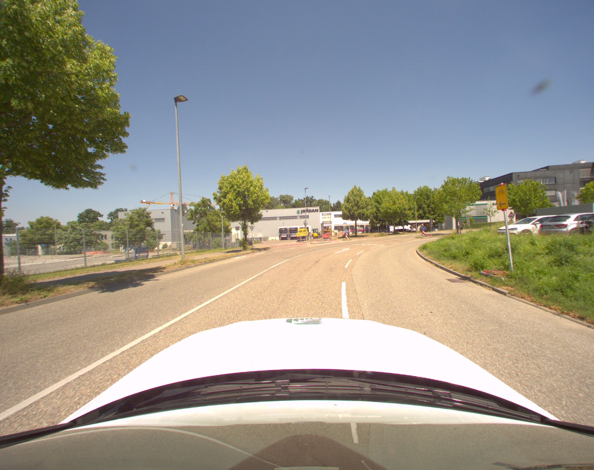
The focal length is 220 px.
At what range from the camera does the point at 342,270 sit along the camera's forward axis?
8934mm

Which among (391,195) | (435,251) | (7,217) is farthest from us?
(391,195)

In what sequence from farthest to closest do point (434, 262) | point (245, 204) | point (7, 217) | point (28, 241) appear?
point (28, 241) > point (245, 204) > point (434, 262) > point (7, 217)

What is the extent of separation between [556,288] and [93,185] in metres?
13.2

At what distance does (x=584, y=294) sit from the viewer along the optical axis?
161 inches

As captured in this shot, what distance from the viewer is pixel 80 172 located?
22.6 feet

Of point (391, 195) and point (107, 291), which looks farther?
point (391, 195)

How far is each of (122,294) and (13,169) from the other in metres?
4.22

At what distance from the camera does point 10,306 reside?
4.64m

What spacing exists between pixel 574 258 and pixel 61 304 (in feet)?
41.6

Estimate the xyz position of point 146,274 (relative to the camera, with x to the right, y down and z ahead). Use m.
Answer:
(-5.75, 1.49, 8.27)

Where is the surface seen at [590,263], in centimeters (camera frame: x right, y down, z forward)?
(710, 72, 545)

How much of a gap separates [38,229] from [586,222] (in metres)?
97.3

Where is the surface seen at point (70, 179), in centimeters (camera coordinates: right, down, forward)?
(-718, -166, 692)

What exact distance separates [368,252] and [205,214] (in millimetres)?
32977

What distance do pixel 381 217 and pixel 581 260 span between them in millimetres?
40907

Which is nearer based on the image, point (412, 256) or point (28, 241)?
point (412, 256)

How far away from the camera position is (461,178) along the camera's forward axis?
3507cm

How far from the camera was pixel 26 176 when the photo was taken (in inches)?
249

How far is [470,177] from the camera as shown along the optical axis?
3484cm

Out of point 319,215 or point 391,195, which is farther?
point 319,215

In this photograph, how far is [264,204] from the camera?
2010 centimetres

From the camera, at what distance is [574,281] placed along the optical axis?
4.74 meters
